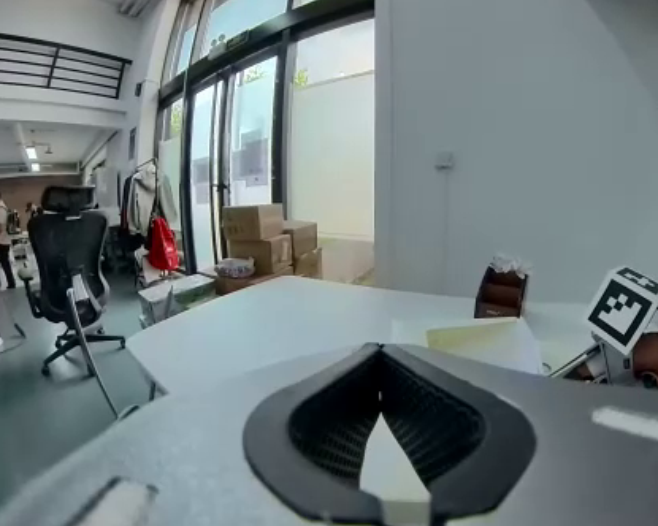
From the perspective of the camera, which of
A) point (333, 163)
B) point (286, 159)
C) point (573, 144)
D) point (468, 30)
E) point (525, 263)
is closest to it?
point (525, 263)

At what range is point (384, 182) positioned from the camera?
1.18 m

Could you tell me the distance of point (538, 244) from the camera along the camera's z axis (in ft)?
2.85

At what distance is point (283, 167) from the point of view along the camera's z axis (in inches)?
73.25

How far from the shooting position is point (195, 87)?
7.890ft

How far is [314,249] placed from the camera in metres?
1.60

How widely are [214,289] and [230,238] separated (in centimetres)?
27.0

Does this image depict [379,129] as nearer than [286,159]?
Yes

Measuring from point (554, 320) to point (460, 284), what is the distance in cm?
70.7

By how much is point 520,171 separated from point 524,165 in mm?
35

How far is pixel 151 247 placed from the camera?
2535 mm

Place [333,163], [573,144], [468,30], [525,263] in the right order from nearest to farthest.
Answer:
[525,263] → [573,144] → [468,30] → [333,163]

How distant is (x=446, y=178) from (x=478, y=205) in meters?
0.21

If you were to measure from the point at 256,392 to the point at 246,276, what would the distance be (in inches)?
35.15

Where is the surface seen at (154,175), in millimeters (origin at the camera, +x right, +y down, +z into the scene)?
(-2075, -946, 2463)

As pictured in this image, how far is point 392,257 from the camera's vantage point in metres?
1.27

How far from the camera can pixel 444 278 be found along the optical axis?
3.787 feet

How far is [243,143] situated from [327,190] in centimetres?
108.6

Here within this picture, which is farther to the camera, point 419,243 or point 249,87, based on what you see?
point 249,87

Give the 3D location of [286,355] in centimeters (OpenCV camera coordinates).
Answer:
(-8.3, 17.6, 45.4)

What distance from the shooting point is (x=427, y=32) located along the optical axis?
0.86m

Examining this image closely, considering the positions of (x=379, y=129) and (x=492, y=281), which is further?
(x=379, y=129)

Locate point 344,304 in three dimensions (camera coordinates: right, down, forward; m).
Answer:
(0.042, 0.117, 0.667)
